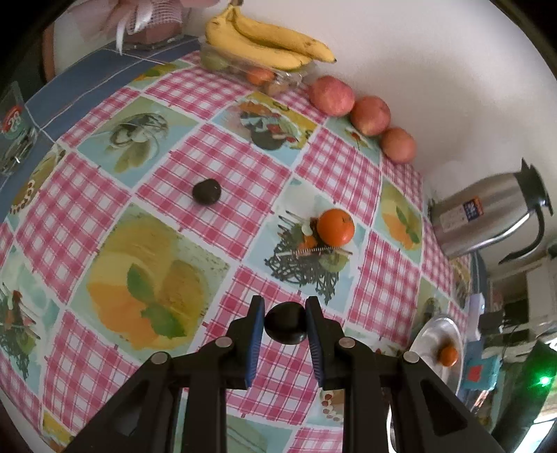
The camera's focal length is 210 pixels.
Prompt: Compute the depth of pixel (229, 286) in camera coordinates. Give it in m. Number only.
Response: 0.178

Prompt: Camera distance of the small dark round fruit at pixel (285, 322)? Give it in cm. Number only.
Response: 10.9

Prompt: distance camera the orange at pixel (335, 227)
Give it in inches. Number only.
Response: 8.1

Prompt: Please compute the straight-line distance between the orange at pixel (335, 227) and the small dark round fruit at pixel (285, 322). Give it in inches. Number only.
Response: 4.9

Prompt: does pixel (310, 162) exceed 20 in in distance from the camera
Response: no

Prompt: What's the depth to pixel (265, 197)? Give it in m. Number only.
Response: 0.218

